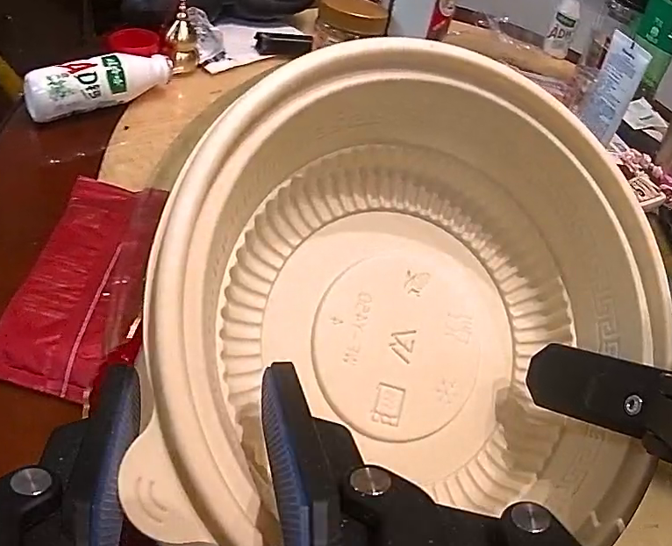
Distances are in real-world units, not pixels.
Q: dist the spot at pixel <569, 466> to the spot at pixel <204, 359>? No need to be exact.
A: 12 cm.
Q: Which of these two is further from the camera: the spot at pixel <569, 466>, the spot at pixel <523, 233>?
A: The spot at pixel <523, 233>.
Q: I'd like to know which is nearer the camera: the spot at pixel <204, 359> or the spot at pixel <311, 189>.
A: The spot at pixel <204, 359>.
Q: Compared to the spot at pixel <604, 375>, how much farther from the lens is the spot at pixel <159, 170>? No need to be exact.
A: 28 cm.
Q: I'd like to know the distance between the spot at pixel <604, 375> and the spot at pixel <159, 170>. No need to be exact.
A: 37 cm.
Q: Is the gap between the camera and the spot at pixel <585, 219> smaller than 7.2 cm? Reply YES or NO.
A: NO.
